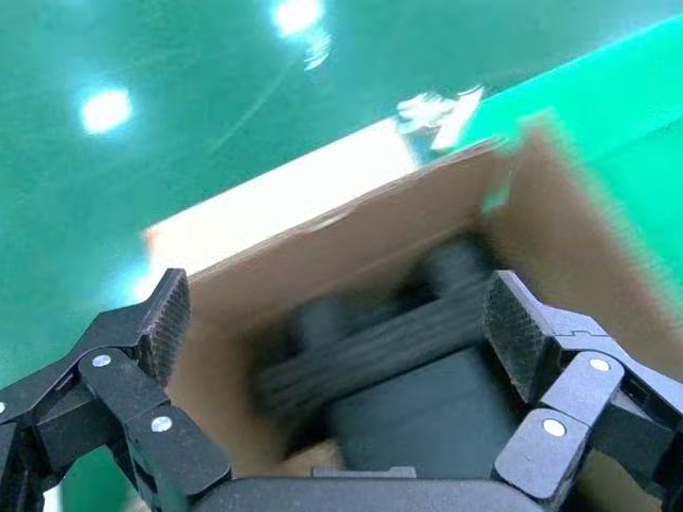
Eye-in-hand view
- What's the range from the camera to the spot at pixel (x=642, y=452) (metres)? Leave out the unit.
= 0.104
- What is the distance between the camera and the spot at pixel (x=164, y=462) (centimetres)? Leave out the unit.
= 7.6
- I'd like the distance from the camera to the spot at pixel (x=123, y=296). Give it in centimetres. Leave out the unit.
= 44.2
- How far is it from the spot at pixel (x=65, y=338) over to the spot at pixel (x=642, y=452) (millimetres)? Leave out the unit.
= 477
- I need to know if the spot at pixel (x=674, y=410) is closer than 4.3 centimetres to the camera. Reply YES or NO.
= NO
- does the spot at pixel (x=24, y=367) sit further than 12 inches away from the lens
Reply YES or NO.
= YES
